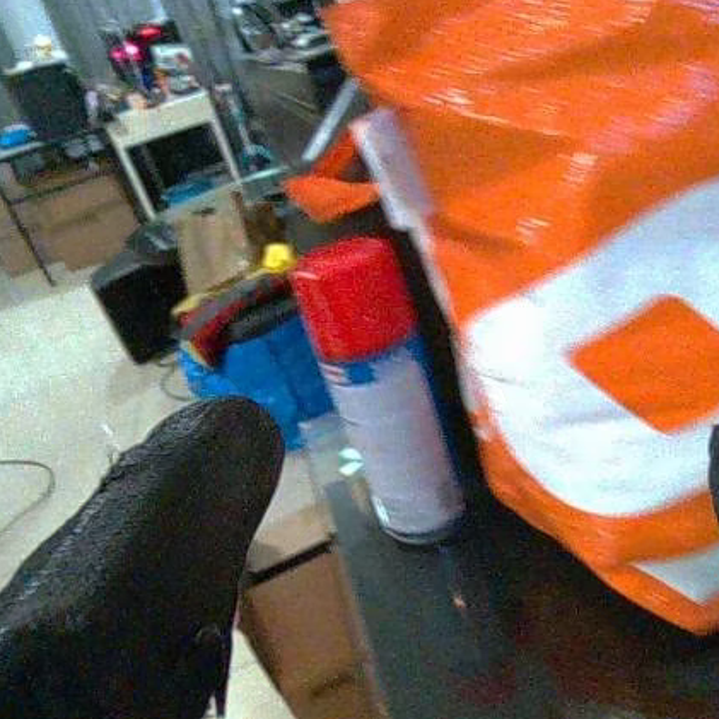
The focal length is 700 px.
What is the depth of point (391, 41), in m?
0.25
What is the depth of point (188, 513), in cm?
7.3
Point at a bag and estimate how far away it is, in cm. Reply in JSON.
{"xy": [692, 287], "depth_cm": 25.2}
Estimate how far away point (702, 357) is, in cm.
26.3
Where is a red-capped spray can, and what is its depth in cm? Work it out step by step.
Position in the image: (385, 400)
Endpoints: (337, 408), (425, 377)
Size in the image = sqrt((425 - 337)**2 + (408 - 377)**2) = 93 px
Actual size ~ 5.6 cm
Distance from the camera = focal length * actual size / size in the image = 700 * 5.6 / 93 = 42.2 cm
